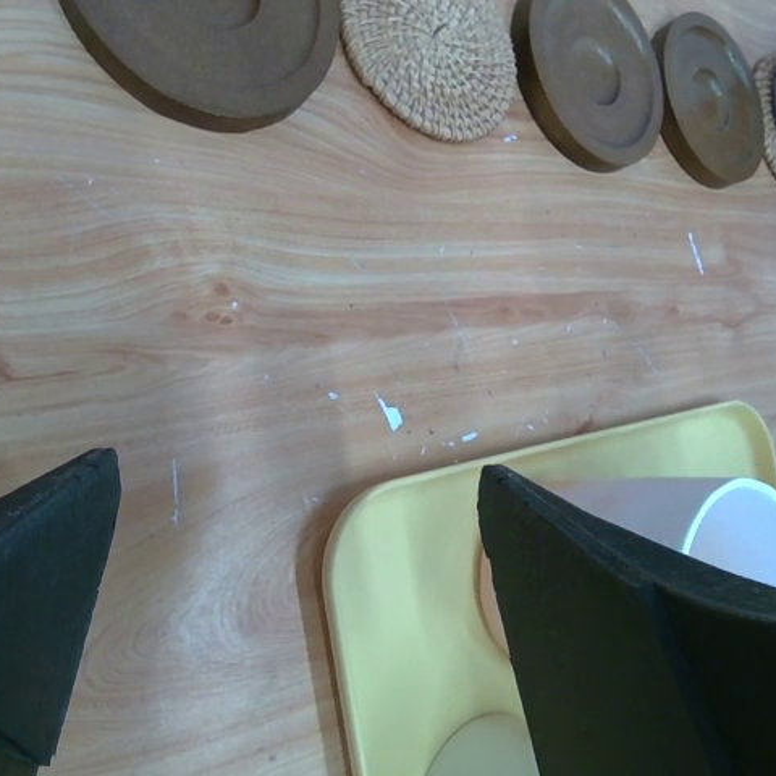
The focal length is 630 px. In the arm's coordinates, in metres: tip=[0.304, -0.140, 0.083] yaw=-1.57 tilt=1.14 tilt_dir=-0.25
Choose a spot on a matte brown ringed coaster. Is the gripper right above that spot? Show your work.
Matte brown ringed coaster: at (222, 65)
Spot straight below the gripper: (196, 485)
Gap right in the picture: about -0.004 m
Gap up in the picture: about 0.150 m
Picture right, in the arm's axes = (cos(yaw), sin(yaw)) = (cos(-1.57), sin(-1.57)) = (0.001, -1.000)
Picture up, in the arm's axes = (-sin(yaw), cos(yaw)) = (1.000, 0.001)
Move = gap right * picture right + gap up * picture up = -0.004 * (0.001, -1.000) + 0.150 * (1.000, 0.001) = (0.150, 0.004) m
New position = tip + move = (0.304, -0.140) + (0.150, 0.004) = (0.454, -0.136) m
Length of the move = sqrt(0.150^2 + 0.004^2) = 0.150 m
Lined up (within 0.02 m)? 0.150 >= 0.02, so no
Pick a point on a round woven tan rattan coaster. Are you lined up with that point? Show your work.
Round woven tan rattan coaster: at (435, 60)
Spot straight below the gripper: (196, 485)
Gap right in the picture: about 0.096 m
Gap up in the picture: about 0.193 m
Picture right, in the arm's axes = (cos(yaw), sin(yaw)) = (cos(-1.57), sin(-1.57)) = (0.001, -1.000)
Picture up, in the arm's axes = (-sin(yaw), cos(yaw)) = (1.000, 0.001)
Move = gap right * picture right + gap up * picture up = 0.096 * (0.001, -1.000) + 0.193 * (1.000, 0.001) = (0.193, -0.096) m
New position = tip + move = (0.304, -0.140) + (0.193, -0.096) = (0.497, -0.236) m
Length of the move = sqrt(0.193^2 + (-0.096)^2) = 0.216 m
Lined up (within 0.02 m)? 0.216 >= 0.02, so no
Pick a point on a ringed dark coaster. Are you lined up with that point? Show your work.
Ringed dark coaster: at (715, 117)
Spot straight below the gripper: (196, 485)
Gap right in the picture: about 0.321 m
Gap up in the picture: about 0.244 m
Picture right, in the arm's axes = (cos(yaw), sin(yaw)) = (cos(-1.57), sin(-1.57)) = (0.001, -1.000)
Picture up, in the arm's axes = (-sin(yaw), cos(yaw)) = (1.000, 0.001)
Move = gap right * picture right + gap up * picture up = 0.321 * (0.001, -1.000) + 0.244 * (1.000, 0.001) = (0.244, -0.321) m
New position = tip + move = (0.304, -0.140) + (0.244, -0.321) = (0.548, -0.461) m
Length of the move = sqrt(0.244^2 + (-0.321)^2) = 0.403 m
Lined up (within 0.02 m)? 0.403 >= 0.02, so no
